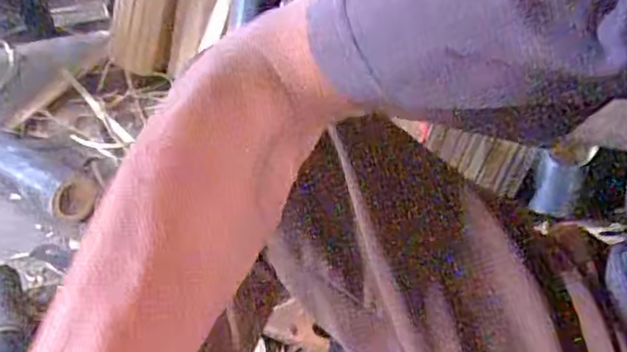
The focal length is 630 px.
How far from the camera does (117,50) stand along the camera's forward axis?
157.9cm

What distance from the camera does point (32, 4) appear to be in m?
1.728

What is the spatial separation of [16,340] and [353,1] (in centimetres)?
63.3

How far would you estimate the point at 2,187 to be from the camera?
3.244 feet

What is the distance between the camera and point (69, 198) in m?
0.944

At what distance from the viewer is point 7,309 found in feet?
2.418

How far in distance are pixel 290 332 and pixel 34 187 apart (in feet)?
1.589

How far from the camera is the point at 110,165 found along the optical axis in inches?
42.29

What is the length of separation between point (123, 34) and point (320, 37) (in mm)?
1374

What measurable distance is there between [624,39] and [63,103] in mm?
1157

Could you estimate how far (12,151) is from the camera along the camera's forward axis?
1010 millimetres

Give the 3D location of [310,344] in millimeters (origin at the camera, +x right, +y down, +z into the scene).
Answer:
(-5, 204, 760)

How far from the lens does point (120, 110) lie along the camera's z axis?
121.6 centimetres

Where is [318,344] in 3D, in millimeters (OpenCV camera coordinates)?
(5, 203, 755)

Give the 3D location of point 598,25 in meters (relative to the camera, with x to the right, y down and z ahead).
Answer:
(0.091, -0.048, 0.214)

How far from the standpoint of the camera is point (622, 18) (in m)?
0.211
